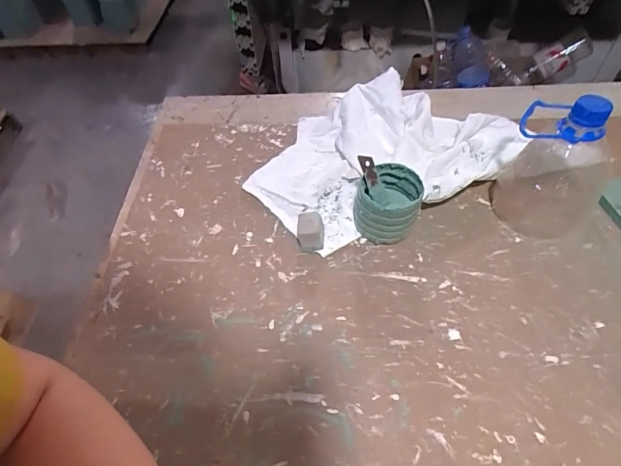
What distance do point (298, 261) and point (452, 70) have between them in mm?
1174

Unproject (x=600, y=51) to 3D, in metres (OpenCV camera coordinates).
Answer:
(1.002, -0.626, 1.376)

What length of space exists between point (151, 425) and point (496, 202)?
425 mm

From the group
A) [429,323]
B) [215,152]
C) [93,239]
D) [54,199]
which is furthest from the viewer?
[54,199]

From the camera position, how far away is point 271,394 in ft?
1.147

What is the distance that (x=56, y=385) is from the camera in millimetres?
273

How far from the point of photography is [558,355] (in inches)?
14.01

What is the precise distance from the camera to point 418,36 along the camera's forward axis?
1240 millimetres

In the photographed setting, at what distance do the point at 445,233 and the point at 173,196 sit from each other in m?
0.339

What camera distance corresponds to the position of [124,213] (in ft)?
1.668

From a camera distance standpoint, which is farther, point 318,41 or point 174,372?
point 318,41

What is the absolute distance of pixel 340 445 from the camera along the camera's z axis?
32.2cm

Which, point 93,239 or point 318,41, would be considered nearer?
point 318,41

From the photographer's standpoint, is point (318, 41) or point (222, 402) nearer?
point (222, 402)

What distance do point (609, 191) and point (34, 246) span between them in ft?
7.237

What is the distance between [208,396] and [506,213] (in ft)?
1.227

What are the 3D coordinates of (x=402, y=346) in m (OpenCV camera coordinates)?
(0.086, 0.105, 0.371)

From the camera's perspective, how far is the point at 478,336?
371mm

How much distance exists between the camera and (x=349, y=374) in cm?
35.6

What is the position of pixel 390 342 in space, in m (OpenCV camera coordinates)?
(0.075, 0.103, 0.374)

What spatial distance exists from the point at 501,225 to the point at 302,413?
0.979 feet

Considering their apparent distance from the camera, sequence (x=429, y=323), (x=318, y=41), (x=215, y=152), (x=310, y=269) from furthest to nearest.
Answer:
(x=318, y=41) > (x=215, y=152) > (x=310, y=269) > (x=429, y=323)

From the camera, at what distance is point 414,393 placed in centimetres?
34.5
